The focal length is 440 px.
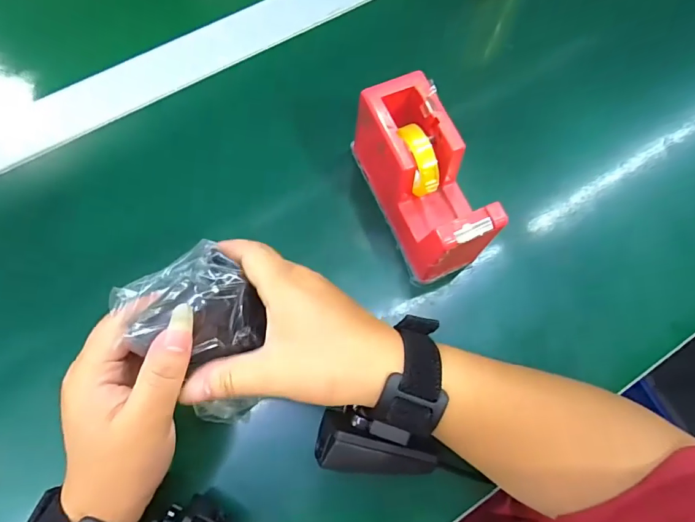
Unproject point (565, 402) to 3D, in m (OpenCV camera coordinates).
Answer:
(0.130, 0.084, 0.262)

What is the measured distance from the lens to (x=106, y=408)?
0.712ft

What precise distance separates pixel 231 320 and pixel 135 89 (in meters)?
0.26

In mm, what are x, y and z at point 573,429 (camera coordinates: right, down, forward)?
(131, 98, 255)

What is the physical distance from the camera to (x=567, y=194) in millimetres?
901

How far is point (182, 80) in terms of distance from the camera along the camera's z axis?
1.267 feet

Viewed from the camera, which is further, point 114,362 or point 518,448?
point 518,448

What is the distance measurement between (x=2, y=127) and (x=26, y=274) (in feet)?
0.40

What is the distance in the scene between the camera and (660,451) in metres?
0.24

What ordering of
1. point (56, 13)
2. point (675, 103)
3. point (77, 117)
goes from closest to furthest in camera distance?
point (77, 117)
point (56, 13)
point (675, 103)

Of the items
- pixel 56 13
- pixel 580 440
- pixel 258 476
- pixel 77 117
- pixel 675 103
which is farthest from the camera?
pixel 675 103

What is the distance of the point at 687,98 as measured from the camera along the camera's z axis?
62.1 cm

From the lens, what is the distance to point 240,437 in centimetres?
31.1

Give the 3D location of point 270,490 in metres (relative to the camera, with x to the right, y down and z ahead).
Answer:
(-0.053, 0.158, 0.302)

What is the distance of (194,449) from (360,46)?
36.9cm

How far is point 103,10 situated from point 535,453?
63.5cm

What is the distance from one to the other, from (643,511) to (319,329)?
0.18 meters

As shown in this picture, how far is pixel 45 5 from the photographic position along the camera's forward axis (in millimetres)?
490

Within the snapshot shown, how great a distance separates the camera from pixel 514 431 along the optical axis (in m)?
0.26

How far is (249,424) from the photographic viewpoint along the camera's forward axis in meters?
0.32

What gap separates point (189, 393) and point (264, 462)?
4.38 inches

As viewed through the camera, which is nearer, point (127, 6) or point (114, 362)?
point (114, 362)

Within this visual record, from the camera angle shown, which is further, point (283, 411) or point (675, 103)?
point (675, 103)
